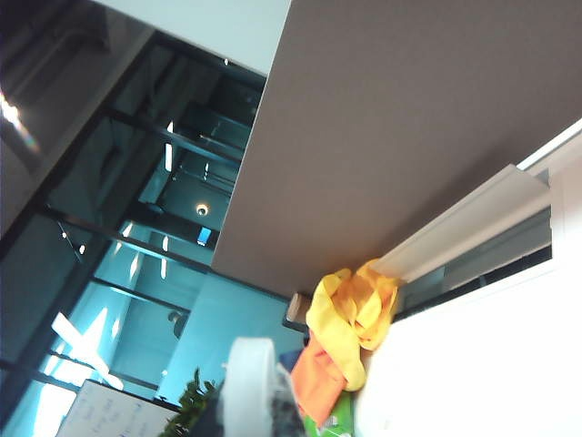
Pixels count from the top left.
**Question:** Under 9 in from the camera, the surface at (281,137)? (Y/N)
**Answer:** N

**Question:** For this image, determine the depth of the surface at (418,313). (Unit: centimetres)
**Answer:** 63.8 cm

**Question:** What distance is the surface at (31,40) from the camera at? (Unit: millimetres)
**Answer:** 2967 mm

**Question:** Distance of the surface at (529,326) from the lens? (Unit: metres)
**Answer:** 0.415 m

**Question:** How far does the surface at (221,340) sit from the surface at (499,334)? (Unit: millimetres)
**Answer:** 2667 mm

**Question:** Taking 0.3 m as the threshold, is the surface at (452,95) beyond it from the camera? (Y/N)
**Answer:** Y

